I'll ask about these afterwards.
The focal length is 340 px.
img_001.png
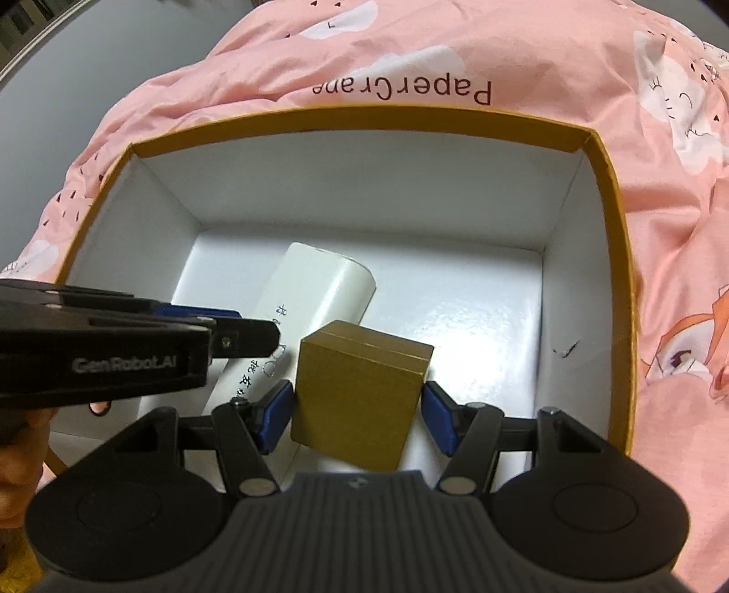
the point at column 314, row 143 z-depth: 0.17 meters.
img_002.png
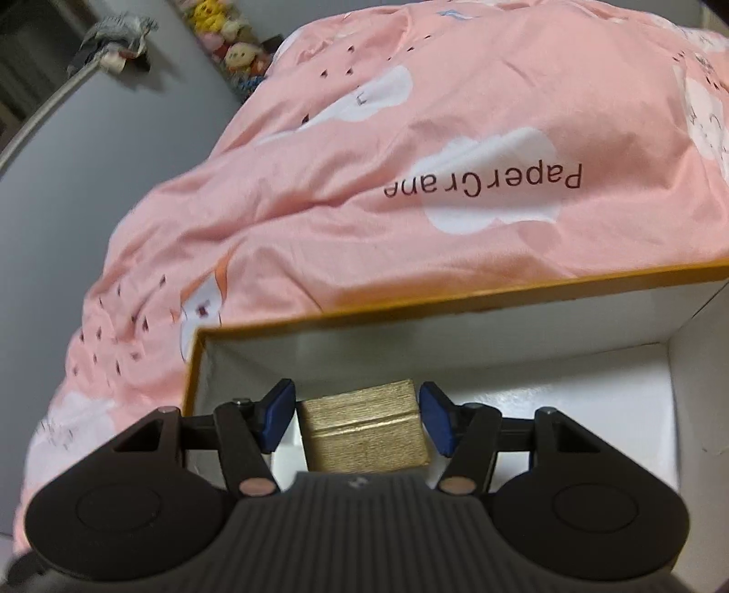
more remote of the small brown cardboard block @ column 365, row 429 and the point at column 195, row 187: The point at column 195, row 187.
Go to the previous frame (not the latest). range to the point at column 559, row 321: 0.16 meters.
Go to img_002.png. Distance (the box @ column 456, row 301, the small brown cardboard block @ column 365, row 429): 0.06 meters.
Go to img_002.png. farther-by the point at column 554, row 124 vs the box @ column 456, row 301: 0.08 meters.
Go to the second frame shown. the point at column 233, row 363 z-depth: 0.20 meters.
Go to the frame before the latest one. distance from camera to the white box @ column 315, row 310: 0.20 meters.
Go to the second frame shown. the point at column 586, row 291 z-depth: 0.12 meters.
